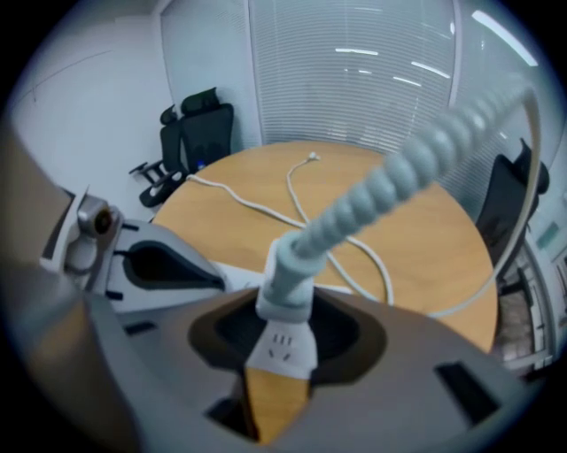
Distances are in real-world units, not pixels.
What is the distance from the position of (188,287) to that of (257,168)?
400 mm

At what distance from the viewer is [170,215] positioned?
0.27 m

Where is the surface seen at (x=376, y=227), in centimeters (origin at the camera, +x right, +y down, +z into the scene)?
(17.0, 0.9, 22.2)

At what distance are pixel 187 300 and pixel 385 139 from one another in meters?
0.91

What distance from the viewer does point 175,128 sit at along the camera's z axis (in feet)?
2.85

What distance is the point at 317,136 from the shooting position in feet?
2.32

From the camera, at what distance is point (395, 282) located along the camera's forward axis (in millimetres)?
150

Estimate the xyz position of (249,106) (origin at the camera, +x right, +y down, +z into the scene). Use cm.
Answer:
(-25.3, -79.7, 72.4)

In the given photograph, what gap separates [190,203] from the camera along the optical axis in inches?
11.74

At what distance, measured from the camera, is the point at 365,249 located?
18.9 cm

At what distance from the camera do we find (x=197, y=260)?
113 mm

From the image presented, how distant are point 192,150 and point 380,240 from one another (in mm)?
1299

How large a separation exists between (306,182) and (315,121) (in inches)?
22.82

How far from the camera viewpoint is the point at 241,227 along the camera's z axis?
232 millimetres

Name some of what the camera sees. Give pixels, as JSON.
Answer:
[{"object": "charger", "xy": [285, 293]}]

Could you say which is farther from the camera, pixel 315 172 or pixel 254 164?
pixel 254 164

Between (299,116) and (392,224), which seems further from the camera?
(299,116)

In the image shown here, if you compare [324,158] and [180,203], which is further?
[324,158]
